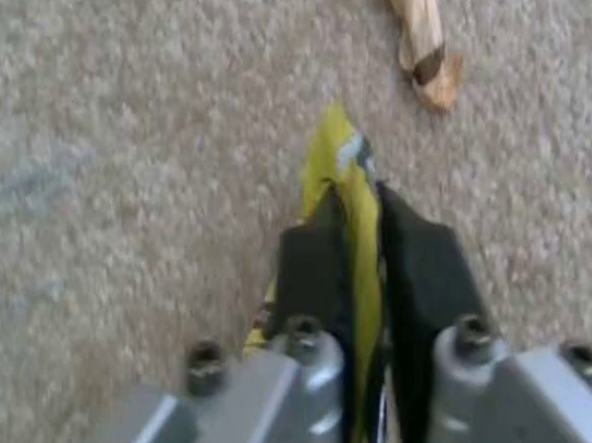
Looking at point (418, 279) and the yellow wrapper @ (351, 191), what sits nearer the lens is point (418, 279).
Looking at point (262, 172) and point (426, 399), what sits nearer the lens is point (426, 399).
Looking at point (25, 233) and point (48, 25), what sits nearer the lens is point (25, 233).
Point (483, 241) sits 0.148 m from the camera.
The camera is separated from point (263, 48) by 0.168 m.
